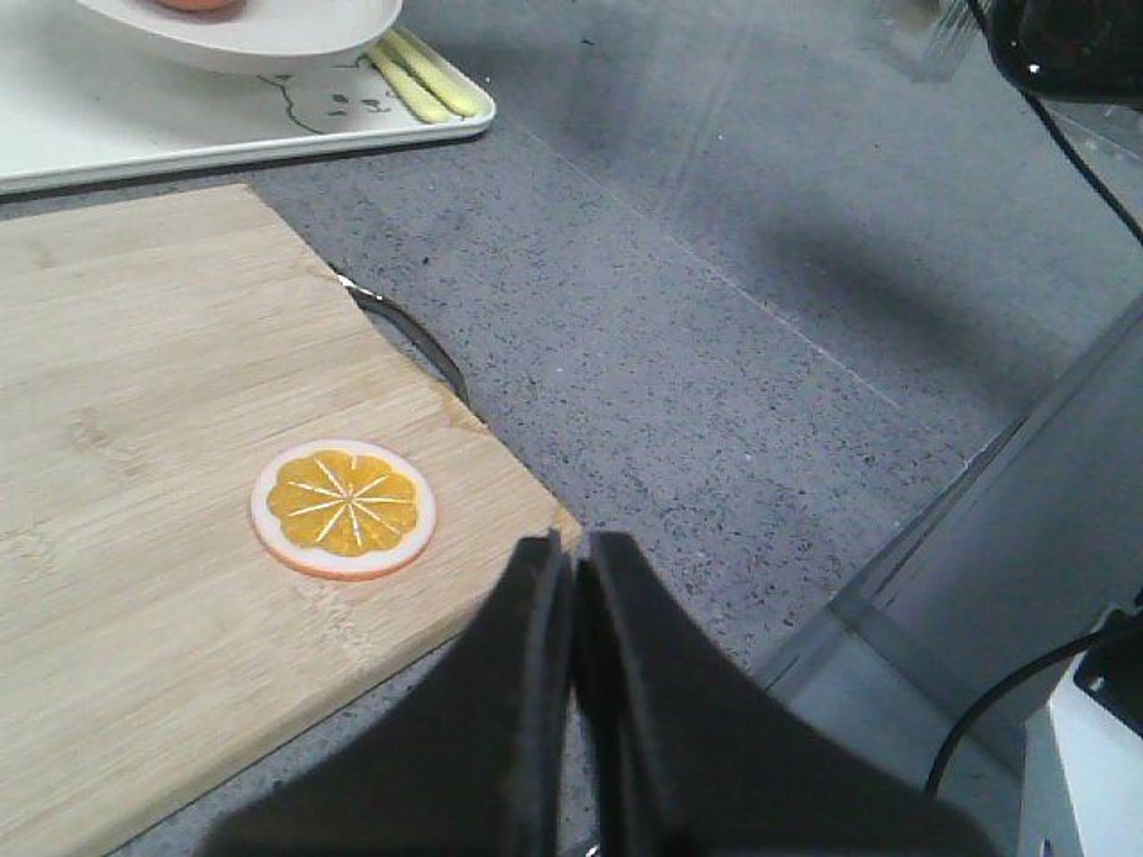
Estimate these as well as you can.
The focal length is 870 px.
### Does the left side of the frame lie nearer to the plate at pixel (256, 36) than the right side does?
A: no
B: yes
B

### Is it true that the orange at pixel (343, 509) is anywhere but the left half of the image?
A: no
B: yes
A

